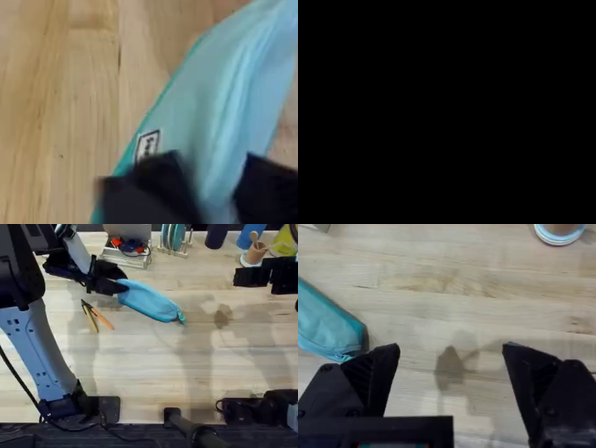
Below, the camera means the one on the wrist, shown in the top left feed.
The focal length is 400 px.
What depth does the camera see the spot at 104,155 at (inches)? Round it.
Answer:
The depth is 11 in.
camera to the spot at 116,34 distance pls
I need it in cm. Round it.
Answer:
Roughly 36 cm.
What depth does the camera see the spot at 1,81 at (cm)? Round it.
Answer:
Depth: 31 cm.
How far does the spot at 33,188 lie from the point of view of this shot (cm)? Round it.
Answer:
Close to 25 cm.
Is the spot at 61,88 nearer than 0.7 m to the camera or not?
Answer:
Yes
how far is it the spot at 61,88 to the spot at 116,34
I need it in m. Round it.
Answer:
I get 0.08 m.
